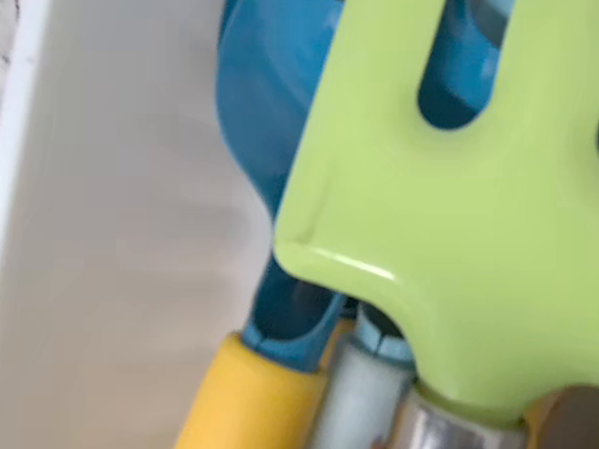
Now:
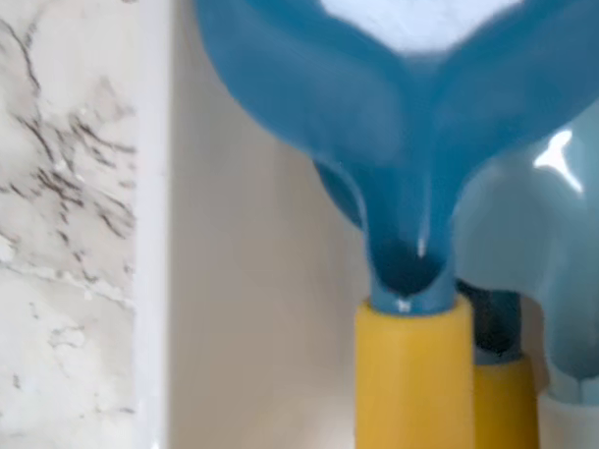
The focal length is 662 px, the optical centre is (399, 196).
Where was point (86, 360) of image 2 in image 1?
hidden
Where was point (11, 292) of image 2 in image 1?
out of view
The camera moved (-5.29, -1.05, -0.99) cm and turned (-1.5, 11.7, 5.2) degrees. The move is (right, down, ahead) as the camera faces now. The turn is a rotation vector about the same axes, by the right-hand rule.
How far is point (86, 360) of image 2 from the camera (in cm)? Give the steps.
Same point in image 1: hidden, so can't triangulate
Depth ≈ 16.8 cm
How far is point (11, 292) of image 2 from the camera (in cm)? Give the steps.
Same point in image 1: out of view, so can't triangulate
Depth ≈ 17.0 cm
